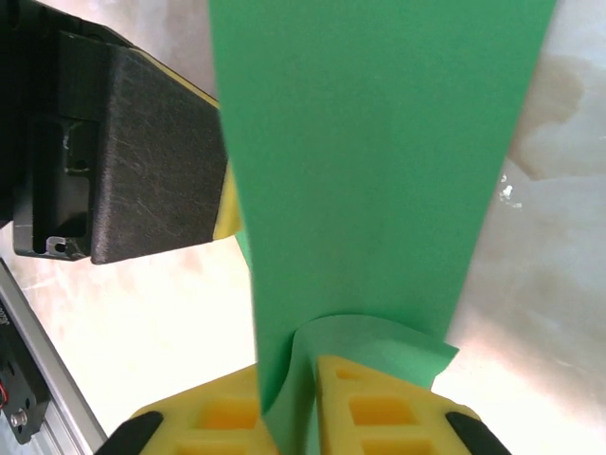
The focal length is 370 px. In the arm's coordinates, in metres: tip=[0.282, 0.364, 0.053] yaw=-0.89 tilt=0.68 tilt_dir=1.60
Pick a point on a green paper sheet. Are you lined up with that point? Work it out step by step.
Green paper sheet: at (369, 113)
Where the gripper would land if it went straight down: (337, 350)
Gap right in the image ≈ 0.004 m
Gap up in the image ≈ 0.070 m
Image right, in the arm's axes = (cos(yaw), sin(yaw)) = (cos(-0.89), sin(-0.89)) = (0.629, -0.777)
Image up, in the arm's axes = (-sin(yaw), cos(yaw)) = (0.777, 0.629)
Move = gap right * image right + gap up * image up = 0.004 * (0.629, -0.777) + 0.070 * (0.777, 0.629) = (0.057, 0.041) m
Target = tip + move = (0.282, 0.364) + (0.057, 0.041) = (0.339, 0.405) m
Distance to move = sqrt(0.057^2 + 0.041^2) = 0.070 m
Lined up (within 0.02 m)? 0.070 >= 0.02, so no
